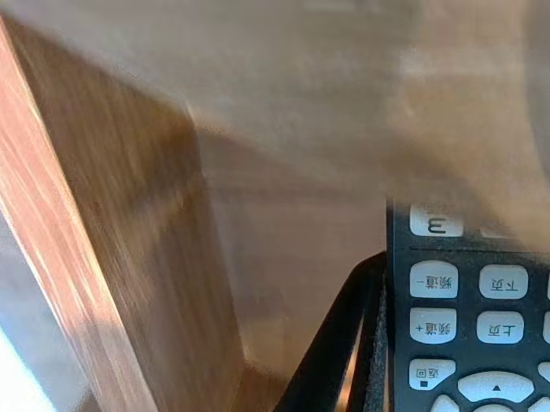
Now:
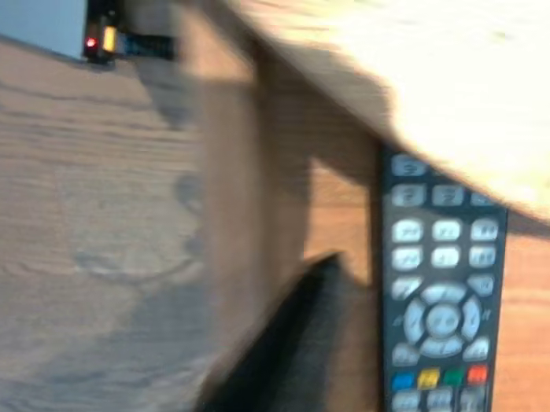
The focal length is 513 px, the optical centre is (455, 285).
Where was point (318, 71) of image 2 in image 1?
moved
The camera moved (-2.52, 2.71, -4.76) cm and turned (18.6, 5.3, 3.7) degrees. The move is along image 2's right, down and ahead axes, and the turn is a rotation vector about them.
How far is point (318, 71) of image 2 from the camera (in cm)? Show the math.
Same point in image 1: it moved, so can't triangulate
Depth by eye ≈ 8.9 cm
